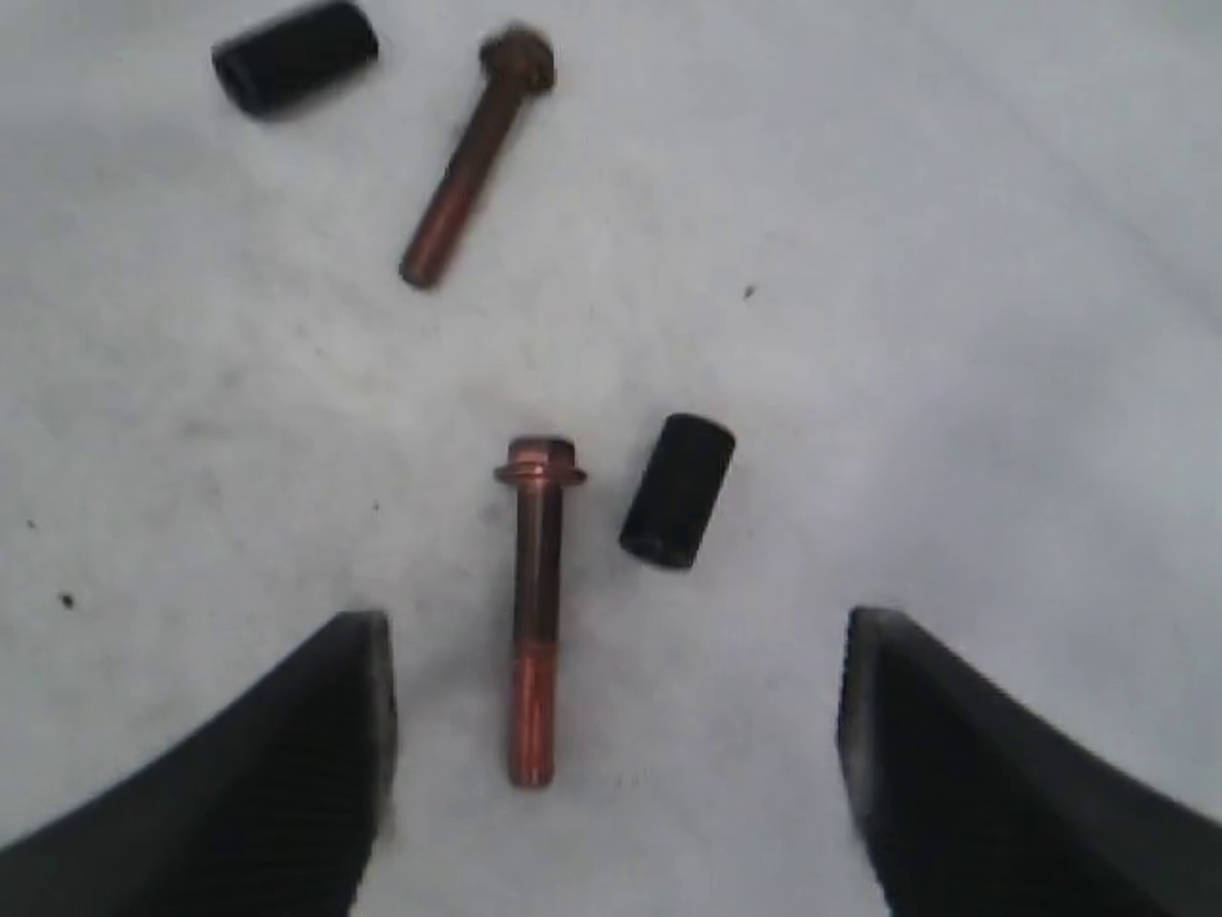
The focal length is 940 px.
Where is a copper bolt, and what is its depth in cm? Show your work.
Pixel: (541, 467)
Edge pixels: (541, 438), (541, 786)
Size in pixels = 786 - 438 = 348 px
Actual size ≈ 6.8 cm
Depth = focal length × actual size / size in pixels = 940 × 6.8 / 348 = 18.4 cm
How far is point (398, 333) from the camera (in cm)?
20.8
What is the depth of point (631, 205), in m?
0.236
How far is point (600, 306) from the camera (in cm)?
22.5
